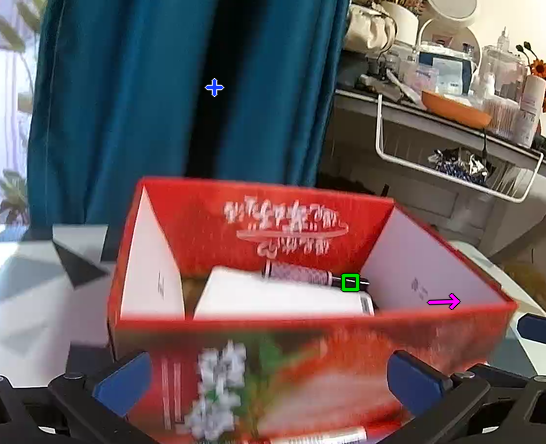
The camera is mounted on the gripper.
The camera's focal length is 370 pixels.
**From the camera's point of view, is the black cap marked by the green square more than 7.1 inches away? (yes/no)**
yes

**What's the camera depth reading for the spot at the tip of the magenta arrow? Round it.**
around 12 inches

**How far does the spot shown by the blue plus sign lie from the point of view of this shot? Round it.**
around 20 inches

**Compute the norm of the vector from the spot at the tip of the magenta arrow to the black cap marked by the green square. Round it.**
around 5 inches

